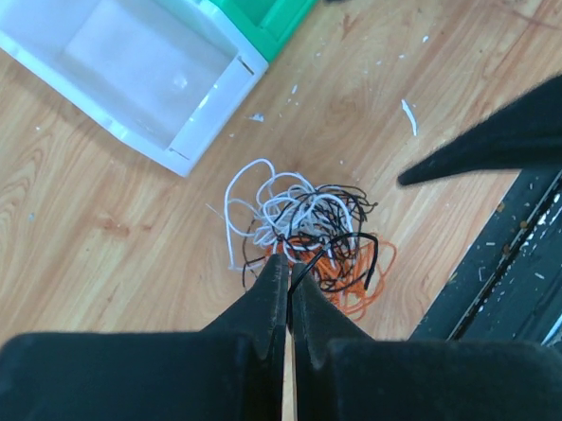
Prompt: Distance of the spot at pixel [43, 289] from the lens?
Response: Estimated at 38.9 cm.

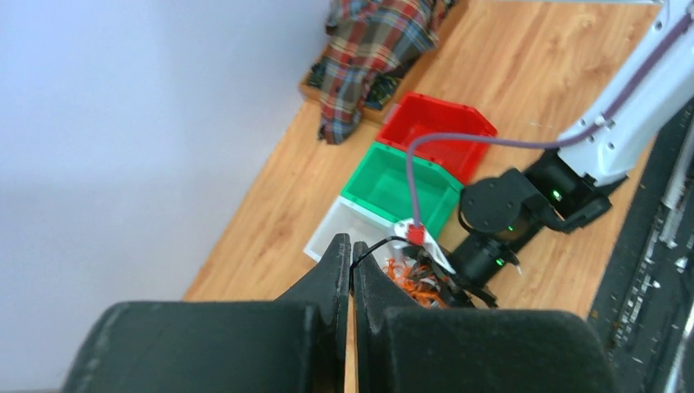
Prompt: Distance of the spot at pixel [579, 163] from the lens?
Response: Estimated at 34.8 cm.

